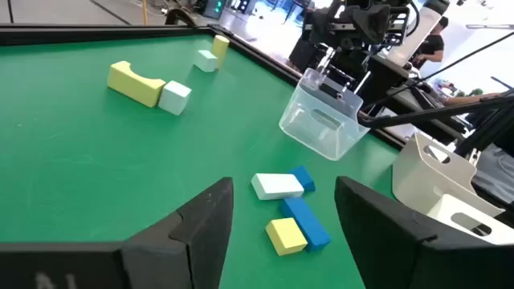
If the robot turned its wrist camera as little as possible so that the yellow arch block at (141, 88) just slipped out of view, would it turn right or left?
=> right
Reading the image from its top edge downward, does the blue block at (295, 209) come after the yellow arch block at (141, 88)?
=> yes
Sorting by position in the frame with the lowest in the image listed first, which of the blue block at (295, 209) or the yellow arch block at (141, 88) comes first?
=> the blue block
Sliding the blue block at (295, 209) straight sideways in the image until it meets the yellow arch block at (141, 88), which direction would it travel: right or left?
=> left
